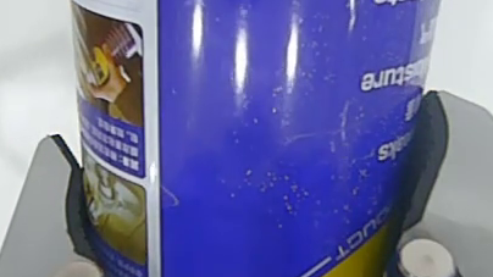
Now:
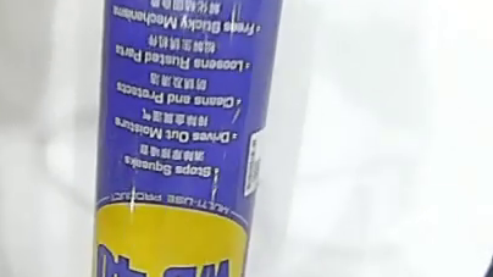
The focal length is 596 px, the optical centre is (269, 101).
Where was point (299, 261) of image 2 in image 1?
hidden
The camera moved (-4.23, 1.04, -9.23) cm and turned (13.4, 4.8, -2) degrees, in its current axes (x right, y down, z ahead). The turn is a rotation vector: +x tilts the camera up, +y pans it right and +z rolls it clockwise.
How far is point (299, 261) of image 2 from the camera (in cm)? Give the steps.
Match in image 1: hidden, so can't triangulate
Depth: about 28.8 cm
